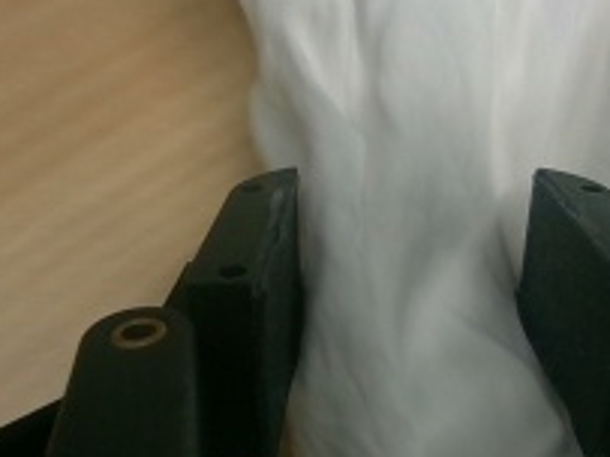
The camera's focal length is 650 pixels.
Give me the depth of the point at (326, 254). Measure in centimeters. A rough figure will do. Maybe 10 cm.
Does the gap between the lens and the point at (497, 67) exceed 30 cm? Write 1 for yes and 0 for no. 0
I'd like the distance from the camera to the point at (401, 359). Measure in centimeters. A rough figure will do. 9 cm from the camera.
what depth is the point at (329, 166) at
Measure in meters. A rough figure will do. Roughly 0.10 m.
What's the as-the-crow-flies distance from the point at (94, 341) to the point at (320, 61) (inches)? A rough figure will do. Around 3 in, point to point.
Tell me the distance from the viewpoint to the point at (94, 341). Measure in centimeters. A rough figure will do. It's roughly 7 cm from the lens.
